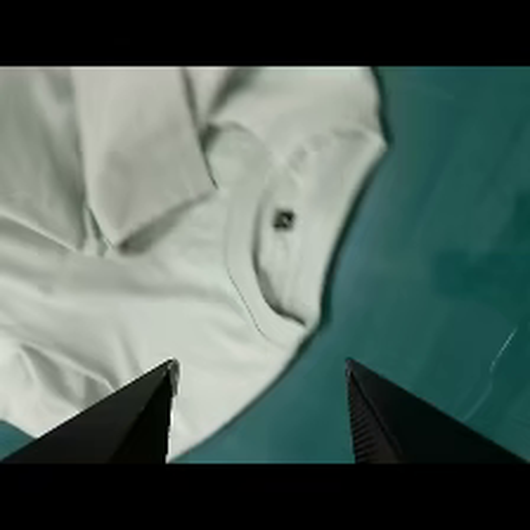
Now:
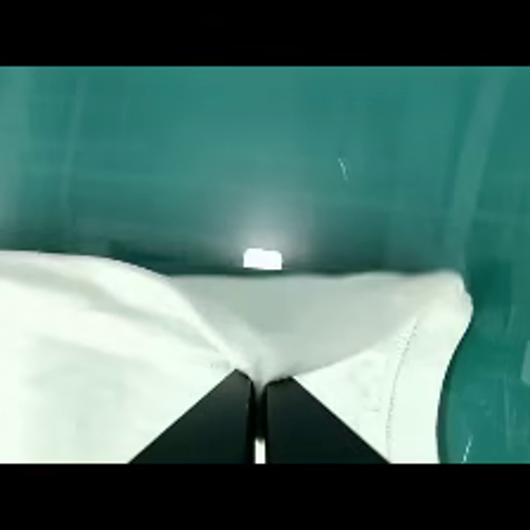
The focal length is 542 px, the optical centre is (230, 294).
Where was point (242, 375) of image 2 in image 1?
on the gripper
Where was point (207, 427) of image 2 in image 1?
on the gripper
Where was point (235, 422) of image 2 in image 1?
on the gripper
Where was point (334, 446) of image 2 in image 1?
on the gripper
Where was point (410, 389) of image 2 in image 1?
out of view
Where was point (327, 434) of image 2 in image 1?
on the gripper
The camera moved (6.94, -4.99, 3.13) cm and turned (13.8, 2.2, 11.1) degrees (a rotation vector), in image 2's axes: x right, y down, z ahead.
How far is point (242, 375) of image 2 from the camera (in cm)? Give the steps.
Same point in image 1: it moves with the camera, so can't triangulate
Depth by eye ≈ 15.3 cm
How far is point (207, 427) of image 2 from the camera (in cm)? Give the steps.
Same point in image 1: it moves with the camera, so can't triangulate
Depth by eye ≈ 11.8 cm
